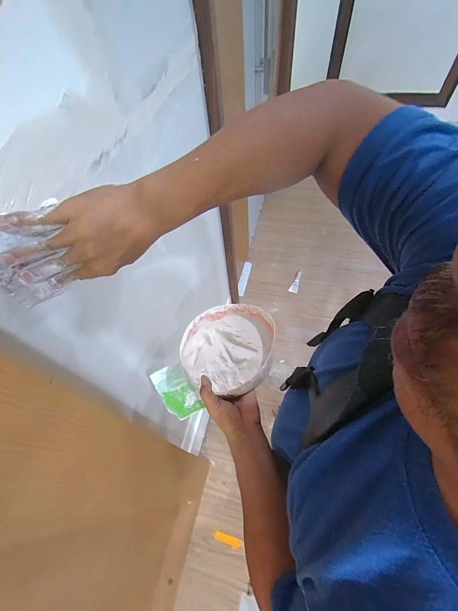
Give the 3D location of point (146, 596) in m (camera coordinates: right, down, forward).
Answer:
(-0.291, 1.020, 0.948)

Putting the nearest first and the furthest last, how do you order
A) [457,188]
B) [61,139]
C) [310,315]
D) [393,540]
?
[393,540], [457,188], [61,139], [310,315]

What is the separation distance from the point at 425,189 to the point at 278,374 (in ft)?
4.495

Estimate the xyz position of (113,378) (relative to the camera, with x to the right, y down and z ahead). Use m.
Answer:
(-0.236, 0.149, 0.554)

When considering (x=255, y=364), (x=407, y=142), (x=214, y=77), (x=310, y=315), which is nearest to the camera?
(x=407, y=142)

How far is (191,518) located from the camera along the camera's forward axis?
108.3 centimetres

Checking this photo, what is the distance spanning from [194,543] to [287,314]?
1209mm

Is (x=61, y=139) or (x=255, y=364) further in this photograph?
(x=255, y=364)

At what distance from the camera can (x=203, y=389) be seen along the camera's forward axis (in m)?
0.485

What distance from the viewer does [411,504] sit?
0.172m

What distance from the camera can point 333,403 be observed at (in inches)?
11.12

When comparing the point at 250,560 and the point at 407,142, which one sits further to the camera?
the point at 250,560

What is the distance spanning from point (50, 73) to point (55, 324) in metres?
0.307

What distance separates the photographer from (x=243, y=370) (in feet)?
1.817

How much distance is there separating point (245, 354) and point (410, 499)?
16.48 inches

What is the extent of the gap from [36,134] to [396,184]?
0.397 m

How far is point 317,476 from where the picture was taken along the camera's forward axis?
0.245m

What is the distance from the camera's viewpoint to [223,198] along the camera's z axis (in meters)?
0.313

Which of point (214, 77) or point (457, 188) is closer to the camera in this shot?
point (457, 188)

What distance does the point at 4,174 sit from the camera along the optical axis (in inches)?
11.19

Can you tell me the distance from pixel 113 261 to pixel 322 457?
0.280 m

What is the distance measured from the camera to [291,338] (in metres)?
1.622

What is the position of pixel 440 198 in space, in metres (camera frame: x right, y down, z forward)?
(0.172, -0.087, 0.220)
